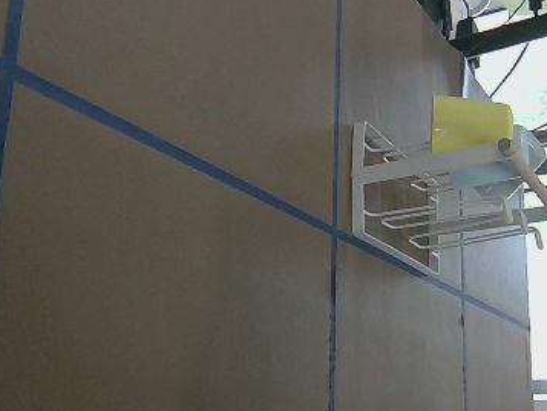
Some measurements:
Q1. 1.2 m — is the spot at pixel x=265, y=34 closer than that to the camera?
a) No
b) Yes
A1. b)

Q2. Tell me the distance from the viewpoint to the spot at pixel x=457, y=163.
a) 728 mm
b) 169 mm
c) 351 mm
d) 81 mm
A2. a)

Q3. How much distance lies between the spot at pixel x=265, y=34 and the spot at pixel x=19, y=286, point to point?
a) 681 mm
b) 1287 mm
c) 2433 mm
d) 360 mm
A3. d)

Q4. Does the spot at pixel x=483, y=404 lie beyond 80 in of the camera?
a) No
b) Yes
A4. a)

